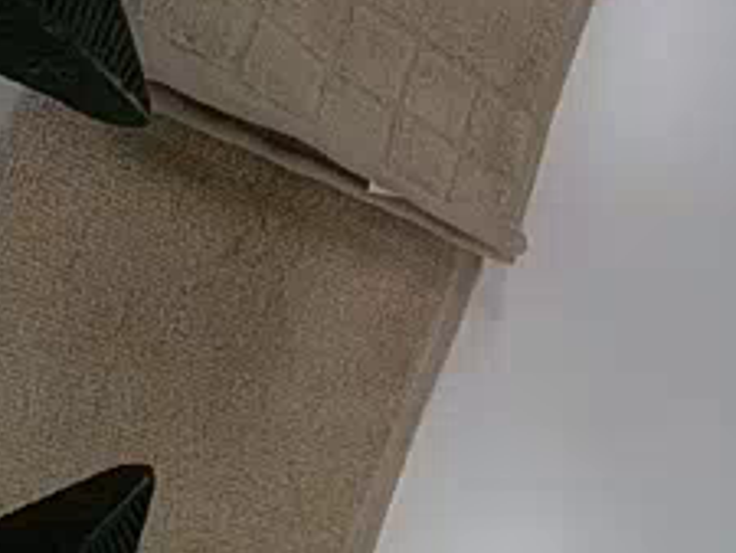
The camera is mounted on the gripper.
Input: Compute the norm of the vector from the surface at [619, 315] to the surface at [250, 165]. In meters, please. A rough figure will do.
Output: 0.18
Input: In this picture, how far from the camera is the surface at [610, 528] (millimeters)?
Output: 315
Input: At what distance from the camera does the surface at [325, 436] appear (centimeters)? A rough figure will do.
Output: 26
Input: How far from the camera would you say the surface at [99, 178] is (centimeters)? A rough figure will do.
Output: 23
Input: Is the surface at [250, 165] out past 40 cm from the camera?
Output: No
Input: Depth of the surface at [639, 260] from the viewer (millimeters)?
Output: 322
